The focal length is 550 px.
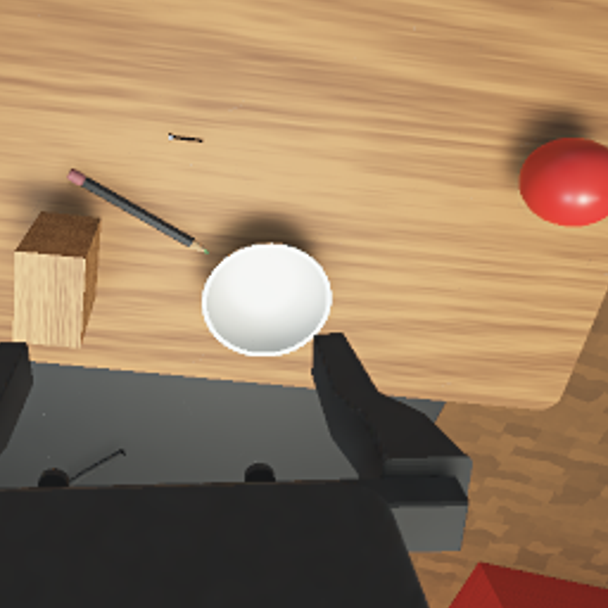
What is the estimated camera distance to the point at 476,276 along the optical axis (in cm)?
44.1

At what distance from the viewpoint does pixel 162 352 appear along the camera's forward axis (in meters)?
0.426

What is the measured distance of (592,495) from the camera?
170.0cm

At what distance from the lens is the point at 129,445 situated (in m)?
0.468

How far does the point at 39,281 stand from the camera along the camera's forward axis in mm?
309

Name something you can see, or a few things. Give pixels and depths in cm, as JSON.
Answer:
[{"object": "bowl", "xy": [267, 300], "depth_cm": 41.4}, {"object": "block", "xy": [55, 279], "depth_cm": 31.1}, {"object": "pencil", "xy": [134, 210], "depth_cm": 35.3}, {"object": "ball", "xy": [573, 181], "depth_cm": 35.5}]

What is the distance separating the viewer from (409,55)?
0.344 m
